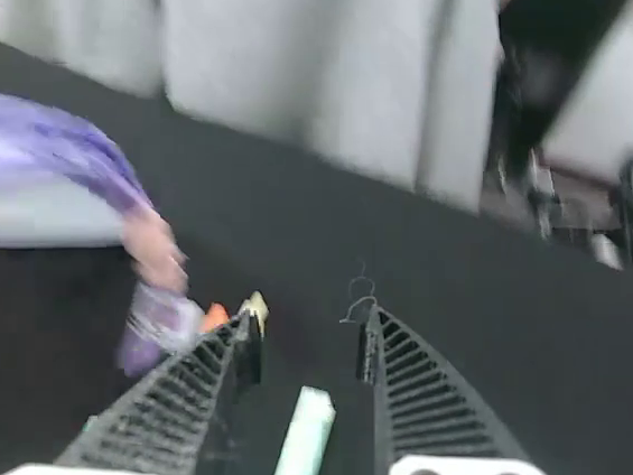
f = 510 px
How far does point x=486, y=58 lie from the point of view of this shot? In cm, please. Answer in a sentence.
Point x=486, y=58 appears at a camera distance of 55.3 cm.
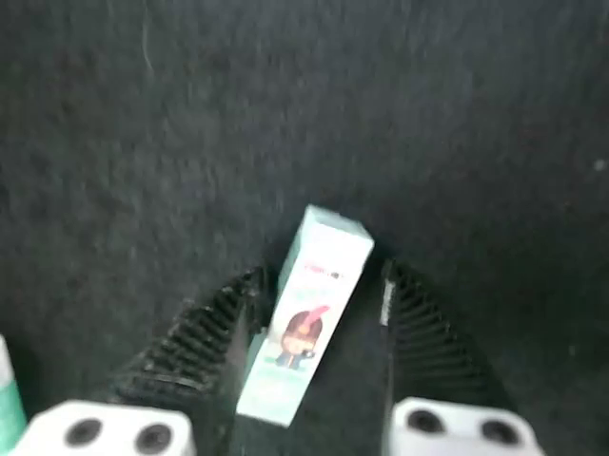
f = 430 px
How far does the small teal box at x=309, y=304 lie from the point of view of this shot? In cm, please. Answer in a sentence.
The small teal box at x=309, y=304 appears at a camera distance of 11.4 cm.
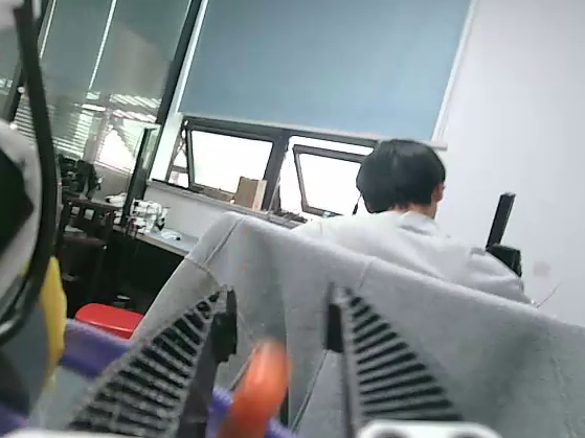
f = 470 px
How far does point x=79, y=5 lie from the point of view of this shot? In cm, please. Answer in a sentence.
Point x=79, y=5 appears at a camera distance of 306.6 cm.
